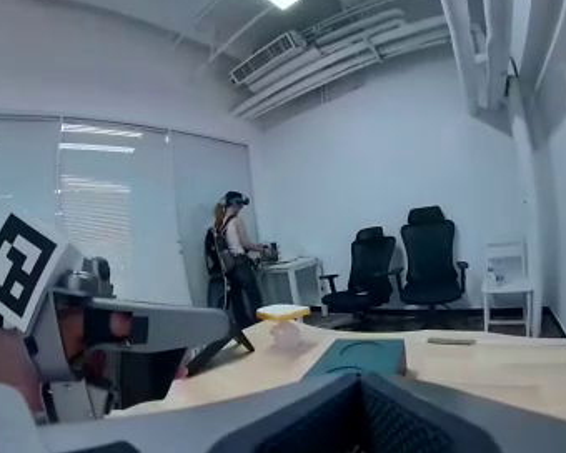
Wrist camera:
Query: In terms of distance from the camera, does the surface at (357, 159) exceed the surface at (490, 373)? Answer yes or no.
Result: Yes.
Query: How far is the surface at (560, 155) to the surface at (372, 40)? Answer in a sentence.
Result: Measured in 3D, the distance from the surface at (560, 155) to the surface at (372, 40) is 1.93 meters.
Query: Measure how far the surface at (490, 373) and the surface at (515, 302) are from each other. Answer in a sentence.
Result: A string stretched from the surface at (490, 373) to the surface at (515, 302) would measure 2.25 meters.
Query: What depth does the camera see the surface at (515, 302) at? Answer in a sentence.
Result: Relative to the camera, the surface at (515, 302) sits at a depth of 1.62 meters.
